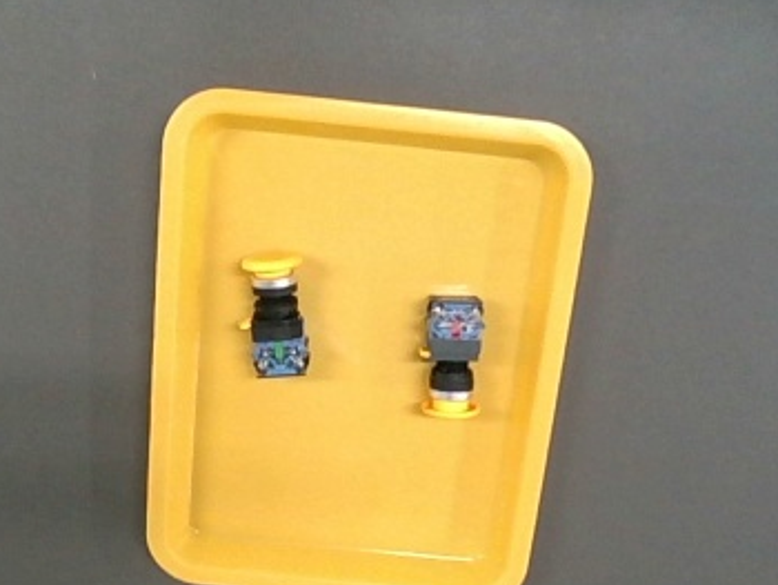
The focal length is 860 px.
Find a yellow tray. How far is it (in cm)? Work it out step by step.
Position in the image: (370, 132)
Edges: (154, 331), (561, 371)
Size in pixels = √((561 - 154)² + (371 - 331)²) = 409 px
Actual size ≈ 26.6 cm
Distance = focal length × actual size / size in pixels = 860 × 26.6 / 409 = 55.9 cm
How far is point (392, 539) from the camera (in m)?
0.62
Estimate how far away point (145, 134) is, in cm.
55.5
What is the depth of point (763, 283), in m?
0.57
